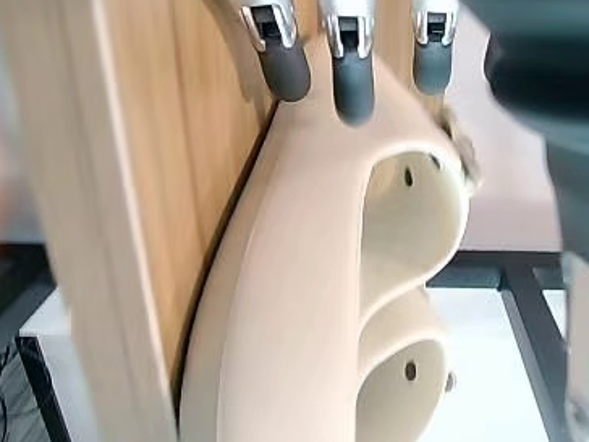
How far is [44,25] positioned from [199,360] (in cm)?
6.6

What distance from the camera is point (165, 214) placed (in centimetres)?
8.0

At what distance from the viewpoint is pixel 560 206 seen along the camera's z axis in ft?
0.194

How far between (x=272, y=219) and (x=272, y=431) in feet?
0.140

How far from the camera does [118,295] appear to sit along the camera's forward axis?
8.1 centimetres

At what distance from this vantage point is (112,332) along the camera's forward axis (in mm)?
85

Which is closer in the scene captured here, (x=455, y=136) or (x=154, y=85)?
(x=154, y=85)

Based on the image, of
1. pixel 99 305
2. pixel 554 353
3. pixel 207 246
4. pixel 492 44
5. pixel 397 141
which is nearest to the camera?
pixel 492 44

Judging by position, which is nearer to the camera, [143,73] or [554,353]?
[143,73]

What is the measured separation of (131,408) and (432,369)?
0.162m

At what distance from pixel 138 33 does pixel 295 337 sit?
0.213 ft

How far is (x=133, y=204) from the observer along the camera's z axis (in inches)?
2.85

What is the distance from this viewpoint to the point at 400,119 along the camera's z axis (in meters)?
0.160

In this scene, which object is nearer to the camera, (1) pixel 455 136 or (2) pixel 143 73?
(2) pixel 143 73

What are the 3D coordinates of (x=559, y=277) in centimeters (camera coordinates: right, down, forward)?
(20.2, 4.5, 34.9)

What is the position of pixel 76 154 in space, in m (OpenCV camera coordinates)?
(-0.027, -0.009, 0.068)

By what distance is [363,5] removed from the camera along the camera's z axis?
0.111m

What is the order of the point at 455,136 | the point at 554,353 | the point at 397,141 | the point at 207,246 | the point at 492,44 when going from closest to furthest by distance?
1. the point at 492,44
2. the point at 207,246
3. the point at 397,141
4. the point at 455,136
5. the point at 554,353

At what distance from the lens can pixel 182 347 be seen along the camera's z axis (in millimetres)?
102

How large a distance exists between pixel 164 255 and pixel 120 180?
0.017 m

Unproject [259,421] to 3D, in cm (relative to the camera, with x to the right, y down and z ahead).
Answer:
(-0.6, 3.8, 10.0)

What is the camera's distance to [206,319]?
10.6cm
